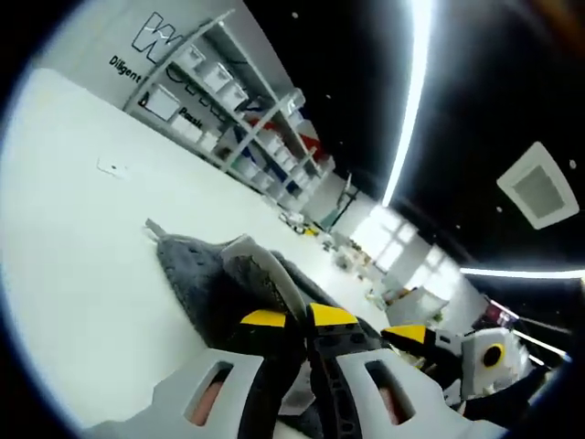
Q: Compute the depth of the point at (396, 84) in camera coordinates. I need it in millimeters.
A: Looks like 1796 mm.
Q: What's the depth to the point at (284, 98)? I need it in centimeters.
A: Roughly 231.8 cm.
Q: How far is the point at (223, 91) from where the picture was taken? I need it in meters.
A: Around 1.682 m.
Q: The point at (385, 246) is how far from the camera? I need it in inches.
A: It's roughly 225.0 in from the lens.
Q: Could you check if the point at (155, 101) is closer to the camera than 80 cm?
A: No.
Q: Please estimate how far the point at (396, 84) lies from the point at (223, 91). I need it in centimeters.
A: About 209.9 cm, straight-line.
